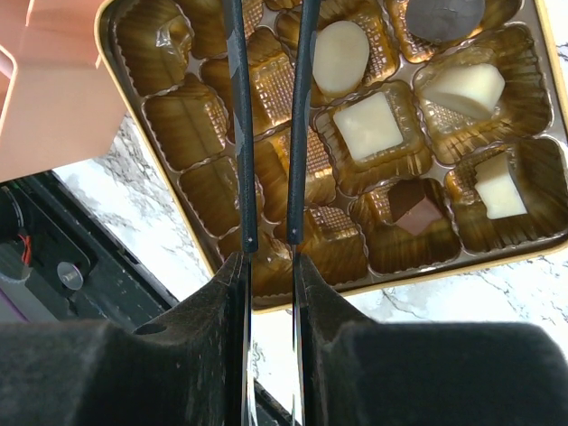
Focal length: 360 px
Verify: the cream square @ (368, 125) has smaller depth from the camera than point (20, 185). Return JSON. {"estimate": true}
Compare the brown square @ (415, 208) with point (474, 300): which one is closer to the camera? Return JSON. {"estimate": "brown square @ (415, 208)"}
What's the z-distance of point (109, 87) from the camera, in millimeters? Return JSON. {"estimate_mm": 223}
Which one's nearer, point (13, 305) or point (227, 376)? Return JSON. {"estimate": "point (227, 376)"}
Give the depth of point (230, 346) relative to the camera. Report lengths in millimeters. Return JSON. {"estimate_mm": 95}
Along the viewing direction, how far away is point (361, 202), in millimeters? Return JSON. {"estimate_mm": 188}
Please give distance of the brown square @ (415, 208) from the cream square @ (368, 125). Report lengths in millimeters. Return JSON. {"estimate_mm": 47}
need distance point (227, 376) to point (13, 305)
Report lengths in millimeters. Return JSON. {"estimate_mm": 420}
